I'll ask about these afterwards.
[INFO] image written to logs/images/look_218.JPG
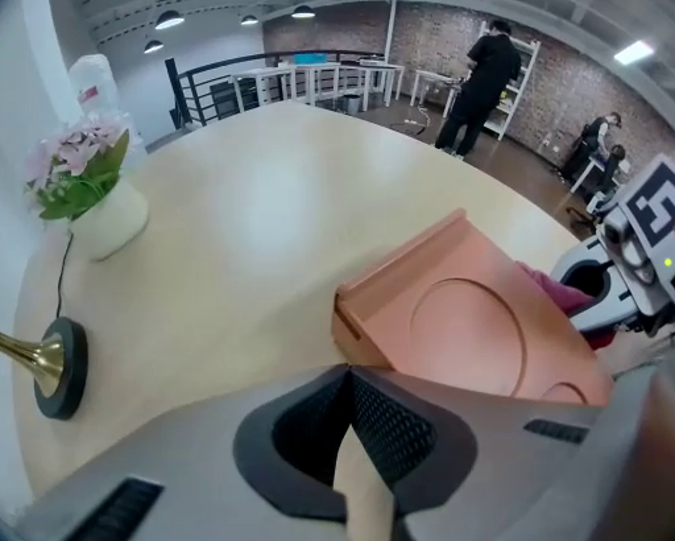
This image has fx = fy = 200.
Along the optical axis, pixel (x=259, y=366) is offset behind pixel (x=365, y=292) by 4.1 cm.
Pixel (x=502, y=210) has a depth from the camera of 28.3 cm.
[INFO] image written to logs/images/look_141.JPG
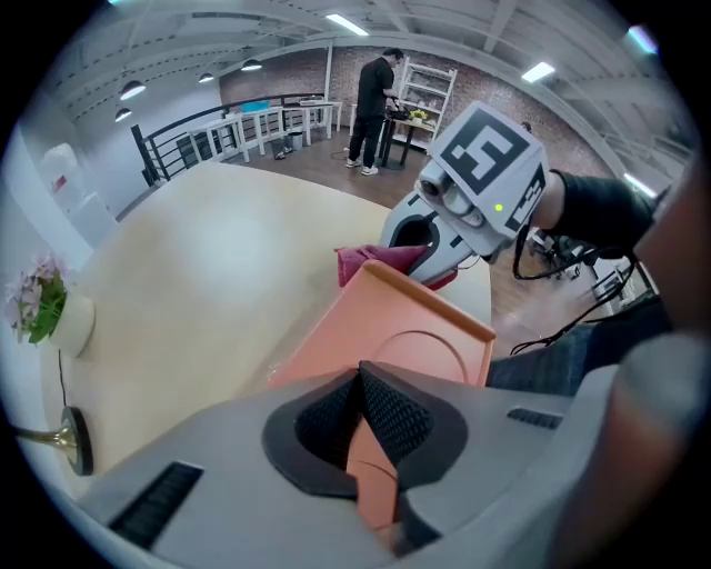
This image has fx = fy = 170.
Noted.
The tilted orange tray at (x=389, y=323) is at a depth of 13.3 cm.
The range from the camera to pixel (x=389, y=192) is 196.5 cm.
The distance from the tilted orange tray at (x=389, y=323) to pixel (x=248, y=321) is 16.5 cm.
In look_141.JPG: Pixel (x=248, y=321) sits 18.0 cm from the camera.
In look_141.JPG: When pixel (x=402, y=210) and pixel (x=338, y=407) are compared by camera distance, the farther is pixel (x=402, y=210).
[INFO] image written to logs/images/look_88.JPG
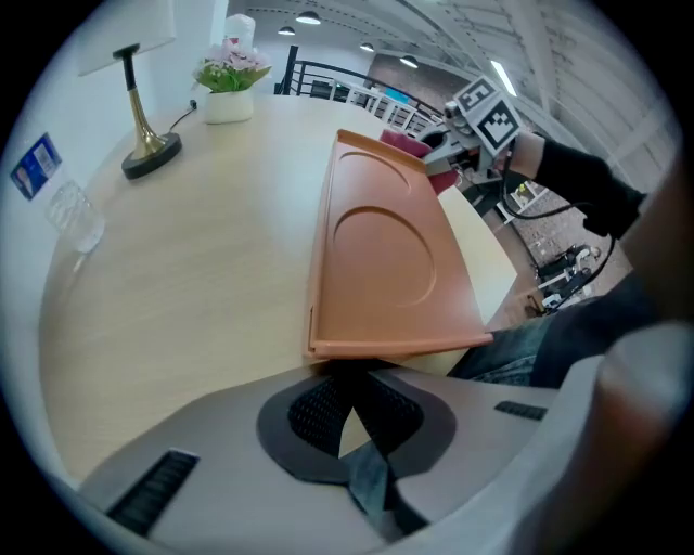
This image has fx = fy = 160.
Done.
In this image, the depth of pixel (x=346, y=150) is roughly 15.6 cm.
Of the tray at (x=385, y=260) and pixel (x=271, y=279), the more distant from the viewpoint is pixel (x=271, y=279).
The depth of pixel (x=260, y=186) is 19.7 cm.
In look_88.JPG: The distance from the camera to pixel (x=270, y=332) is 12.9 cm.
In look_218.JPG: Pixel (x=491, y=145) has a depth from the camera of 252.1 cm.
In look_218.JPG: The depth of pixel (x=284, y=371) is 15.4 cm.
